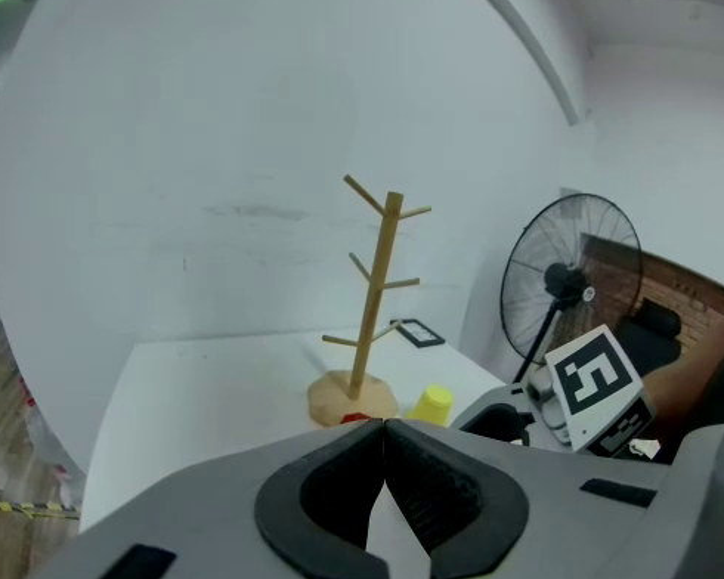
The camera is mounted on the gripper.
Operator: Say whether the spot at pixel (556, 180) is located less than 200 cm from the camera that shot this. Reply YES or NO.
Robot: YES
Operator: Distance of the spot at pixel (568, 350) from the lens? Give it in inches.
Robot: I'd estimate 5.6 in.
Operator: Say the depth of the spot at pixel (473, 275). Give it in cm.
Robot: It's 87.6 cm away.
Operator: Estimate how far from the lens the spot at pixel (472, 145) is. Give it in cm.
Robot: Depth: 64.9 cm.
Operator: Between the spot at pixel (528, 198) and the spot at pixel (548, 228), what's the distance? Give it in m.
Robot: Roughly 0.332 m.
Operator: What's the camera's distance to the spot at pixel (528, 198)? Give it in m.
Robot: Roughly 0.921 m.
